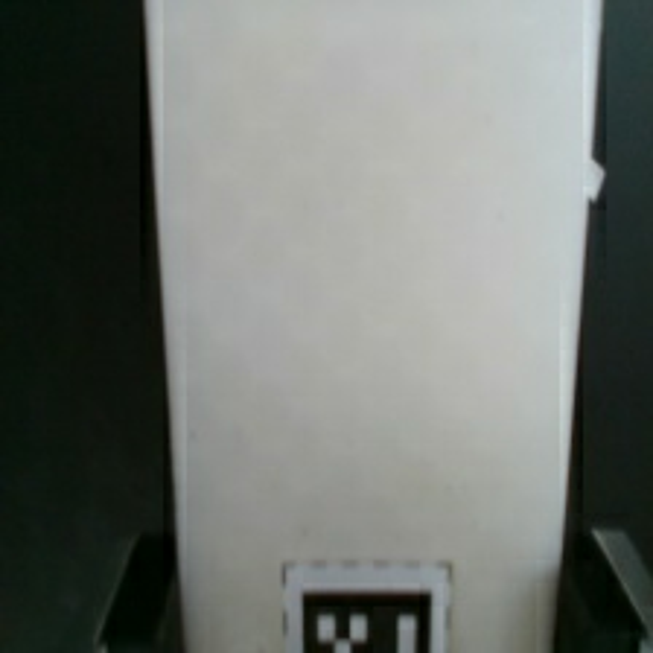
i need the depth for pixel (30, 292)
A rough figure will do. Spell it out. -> Twenty-four centimetres.
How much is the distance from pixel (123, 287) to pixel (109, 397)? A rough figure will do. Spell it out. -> Four centimetres.
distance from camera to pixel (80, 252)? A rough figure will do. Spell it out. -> Twenty-three centimetres.
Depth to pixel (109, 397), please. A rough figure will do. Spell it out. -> Twenty-five centimetres.
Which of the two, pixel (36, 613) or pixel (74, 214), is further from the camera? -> Pixel (36, 613).
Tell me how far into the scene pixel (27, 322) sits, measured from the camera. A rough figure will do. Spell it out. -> Twenty-four centimetres.
